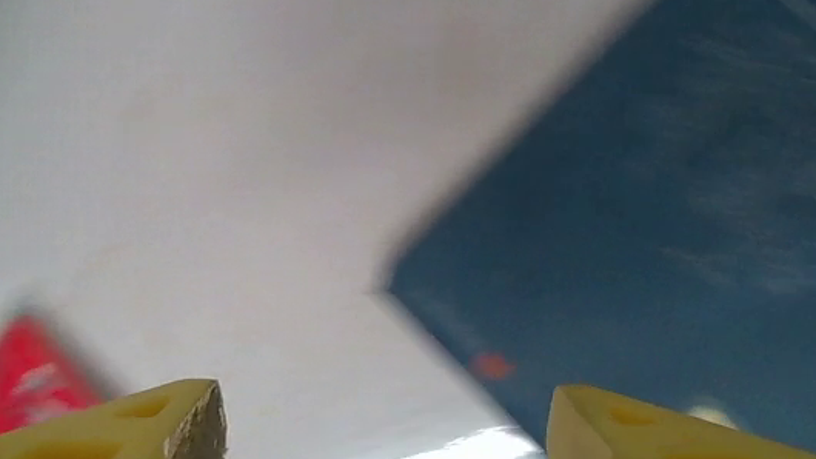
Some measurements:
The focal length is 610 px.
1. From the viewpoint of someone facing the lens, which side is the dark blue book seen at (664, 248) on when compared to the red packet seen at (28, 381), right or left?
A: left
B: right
A
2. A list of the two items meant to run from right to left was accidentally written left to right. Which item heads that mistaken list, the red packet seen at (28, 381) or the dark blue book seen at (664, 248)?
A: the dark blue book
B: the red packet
B
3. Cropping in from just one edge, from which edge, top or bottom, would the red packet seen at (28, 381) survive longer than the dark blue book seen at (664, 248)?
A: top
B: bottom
A
